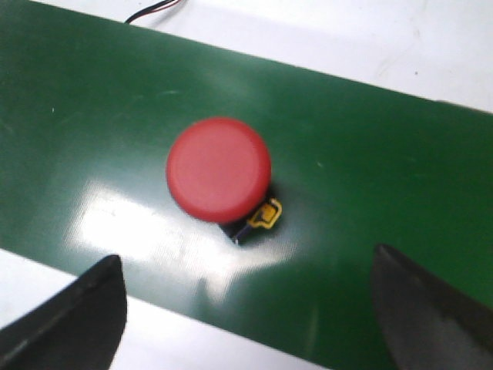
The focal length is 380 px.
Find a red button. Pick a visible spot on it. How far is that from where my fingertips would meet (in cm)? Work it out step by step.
Where the fingertips would meet: pixel (253, 280), depth ~ 11.7 cm
Red button: pixel (218, 166), depth ~ 13.4 cm
Ahead = object depth - fingertip depth = 13.4 - 11.7 = 1.7 cm
Right of the fingertips ~ -1.2 cm
Down from the fingertips ~ -3.6 cm
Total distance = sqrt(ahead**2 + right**2 + down**2) = sqrt(1.7**2 + (-1.2)**2 + (-3.6)**2) = 4.2 cm
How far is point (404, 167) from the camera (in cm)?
20.4
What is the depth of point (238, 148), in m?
0.135
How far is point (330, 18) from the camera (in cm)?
30.8
